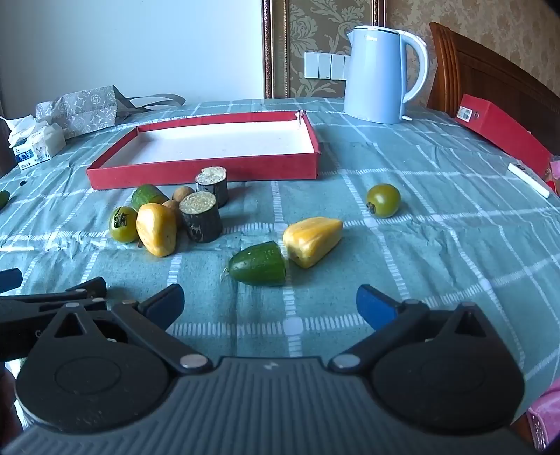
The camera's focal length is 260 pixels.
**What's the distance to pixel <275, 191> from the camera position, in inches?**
11.5in

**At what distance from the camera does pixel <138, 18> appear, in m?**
0.593m

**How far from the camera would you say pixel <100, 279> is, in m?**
0.159m

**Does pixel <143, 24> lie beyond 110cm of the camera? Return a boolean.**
false

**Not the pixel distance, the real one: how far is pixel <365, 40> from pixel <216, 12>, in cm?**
48.9cm

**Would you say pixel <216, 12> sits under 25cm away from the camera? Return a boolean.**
false

